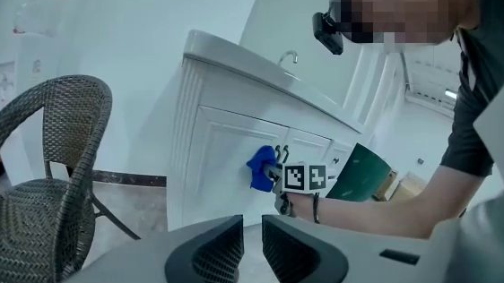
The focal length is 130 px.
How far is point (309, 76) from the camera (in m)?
1.158
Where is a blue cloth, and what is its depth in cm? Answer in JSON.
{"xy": [262, 182], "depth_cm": 42.5}
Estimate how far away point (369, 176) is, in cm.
85.8
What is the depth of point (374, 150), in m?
2.499
